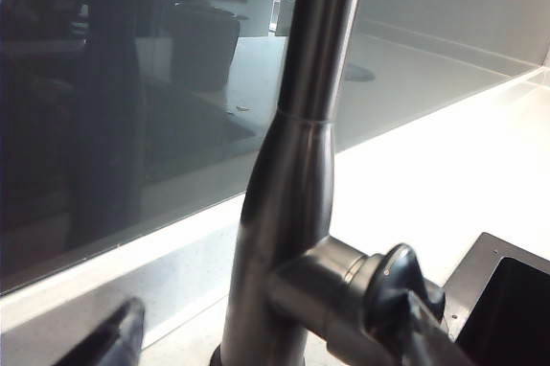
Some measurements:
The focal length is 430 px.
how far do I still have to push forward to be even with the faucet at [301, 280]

0.062 m from the fingertips.

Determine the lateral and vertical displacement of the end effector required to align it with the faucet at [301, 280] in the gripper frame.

Shift 0.003 m right and 0.058 m down.

